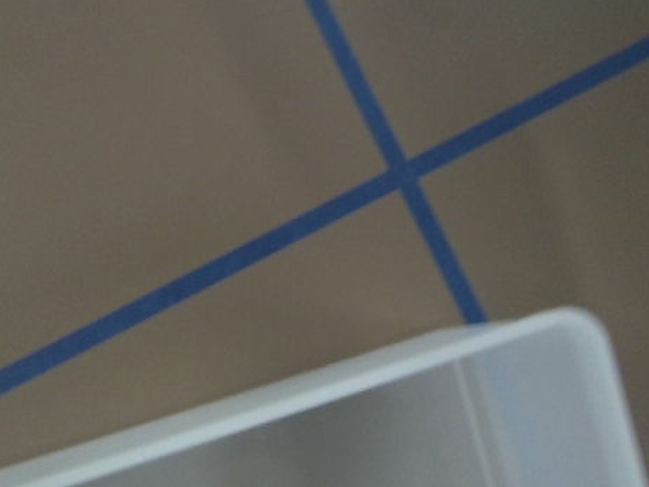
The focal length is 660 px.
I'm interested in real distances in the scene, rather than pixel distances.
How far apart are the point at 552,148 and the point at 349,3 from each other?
12.2 cm

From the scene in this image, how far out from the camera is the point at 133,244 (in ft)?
0.966

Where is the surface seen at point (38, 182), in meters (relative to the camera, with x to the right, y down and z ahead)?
(-0.130, -0.028, 0.291)

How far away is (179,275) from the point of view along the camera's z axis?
296 mm

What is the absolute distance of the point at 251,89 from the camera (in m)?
0.308

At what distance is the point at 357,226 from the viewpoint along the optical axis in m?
0.310

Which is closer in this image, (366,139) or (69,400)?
(69,400)

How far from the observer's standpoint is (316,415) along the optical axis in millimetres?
298

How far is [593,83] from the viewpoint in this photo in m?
0.333

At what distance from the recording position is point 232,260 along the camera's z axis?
300 mm

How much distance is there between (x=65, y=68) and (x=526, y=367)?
24.1cm

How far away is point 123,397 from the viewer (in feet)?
0.946

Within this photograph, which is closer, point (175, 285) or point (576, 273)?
point (175, 285)

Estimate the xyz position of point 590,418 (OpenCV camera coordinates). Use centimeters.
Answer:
(9.0, 5.9, 23.3)

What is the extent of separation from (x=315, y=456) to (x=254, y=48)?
7.51 inches

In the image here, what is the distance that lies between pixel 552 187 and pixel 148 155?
0.194 metres

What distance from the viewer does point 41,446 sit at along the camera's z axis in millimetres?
282

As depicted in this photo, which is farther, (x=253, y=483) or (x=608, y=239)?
(x=608, y=239)

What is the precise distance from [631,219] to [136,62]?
9.85 inches

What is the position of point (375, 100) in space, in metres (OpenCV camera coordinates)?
(0.025, -0.069, 0.317)

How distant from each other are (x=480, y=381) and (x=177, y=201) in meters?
0.162
